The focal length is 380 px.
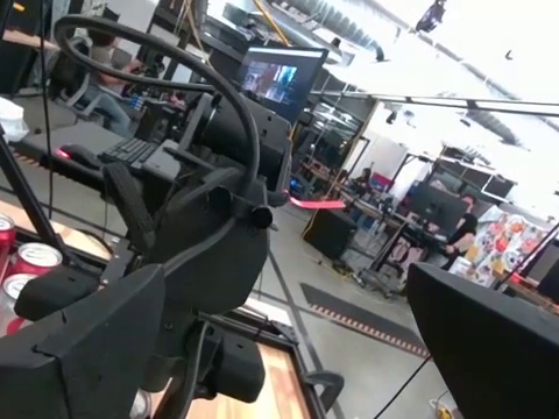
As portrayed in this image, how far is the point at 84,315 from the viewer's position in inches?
2.73

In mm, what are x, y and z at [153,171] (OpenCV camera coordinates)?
(-388, -116, 1131)

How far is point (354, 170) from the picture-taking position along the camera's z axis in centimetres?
543.7

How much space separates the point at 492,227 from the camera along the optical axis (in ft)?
16.599

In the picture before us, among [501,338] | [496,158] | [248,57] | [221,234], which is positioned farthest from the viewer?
[496,158]

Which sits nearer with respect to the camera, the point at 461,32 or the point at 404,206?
the point at 461,32

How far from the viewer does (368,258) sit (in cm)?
521.5

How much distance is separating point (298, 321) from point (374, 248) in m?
2.660

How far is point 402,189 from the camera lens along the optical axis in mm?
5358

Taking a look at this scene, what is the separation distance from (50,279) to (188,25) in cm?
510.6

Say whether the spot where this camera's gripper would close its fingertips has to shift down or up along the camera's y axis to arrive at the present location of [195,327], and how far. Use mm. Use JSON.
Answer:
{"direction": "down", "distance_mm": 52}

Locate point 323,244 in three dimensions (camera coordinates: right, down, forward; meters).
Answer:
(0.558, 0.462, 4.940)

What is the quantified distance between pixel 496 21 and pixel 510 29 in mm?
154

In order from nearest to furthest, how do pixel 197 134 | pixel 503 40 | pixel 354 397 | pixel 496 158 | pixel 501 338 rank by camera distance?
pixel 501 338 → pixel 197 134 → pixel 354 397 → pixel 503 40 → pixel 496 158

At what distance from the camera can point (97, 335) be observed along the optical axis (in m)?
0.068

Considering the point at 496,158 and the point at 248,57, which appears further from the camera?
the point at 496,158

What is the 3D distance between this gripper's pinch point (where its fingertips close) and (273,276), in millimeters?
3443

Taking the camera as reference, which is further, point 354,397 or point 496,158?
point 496,158

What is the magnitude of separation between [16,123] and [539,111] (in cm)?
410.0

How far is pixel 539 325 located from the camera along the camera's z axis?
0.069 m

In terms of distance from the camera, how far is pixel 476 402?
3.19 inches

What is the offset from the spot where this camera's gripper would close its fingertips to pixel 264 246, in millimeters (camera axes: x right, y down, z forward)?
(-12, 1, 98)

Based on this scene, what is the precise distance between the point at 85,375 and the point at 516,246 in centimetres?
580.6

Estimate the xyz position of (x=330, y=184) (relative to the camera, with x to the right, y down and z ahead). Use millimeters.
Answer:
(716, -357, 5463)

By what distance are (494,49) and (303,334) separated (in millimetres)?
3620

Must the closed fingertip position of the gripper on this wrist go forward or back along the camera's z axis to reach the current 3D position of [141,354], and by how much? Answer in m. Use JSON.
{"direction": "back", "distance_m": 0.022}

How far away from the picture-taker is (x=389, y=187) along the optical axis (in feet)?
17.675
